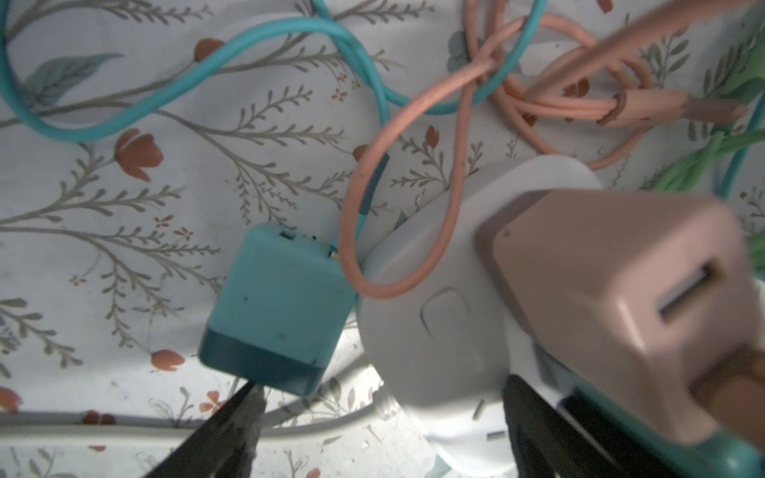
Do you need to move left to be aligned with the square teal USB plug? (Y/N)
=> Y
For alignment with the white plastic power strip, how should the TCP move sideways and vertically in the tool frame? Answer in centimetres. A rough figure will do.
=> 2 right, 2 up
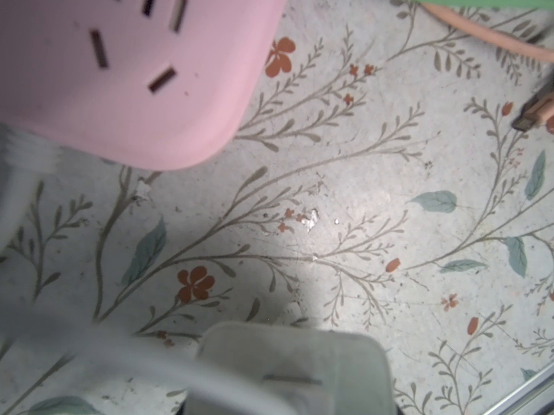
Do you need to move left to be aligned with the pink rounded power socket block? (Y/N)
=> Y
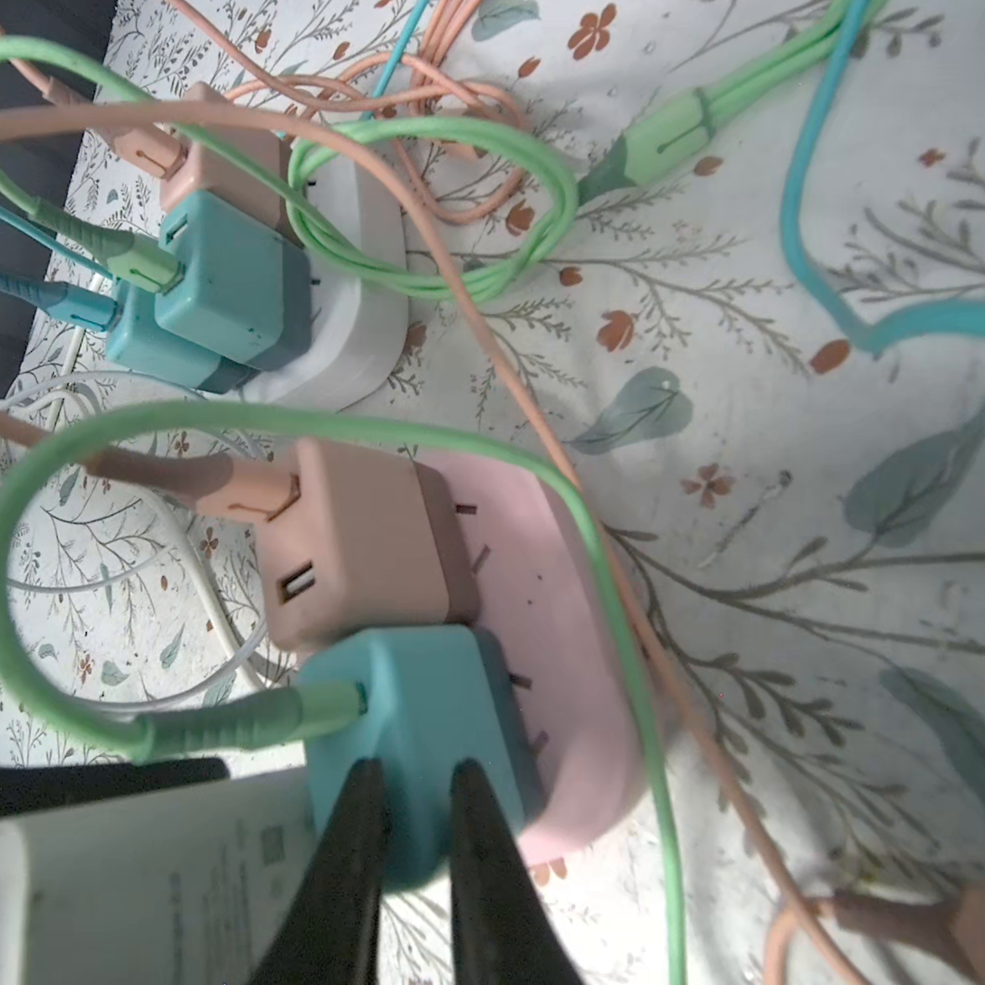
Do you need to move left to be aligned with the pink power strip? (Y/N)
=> N
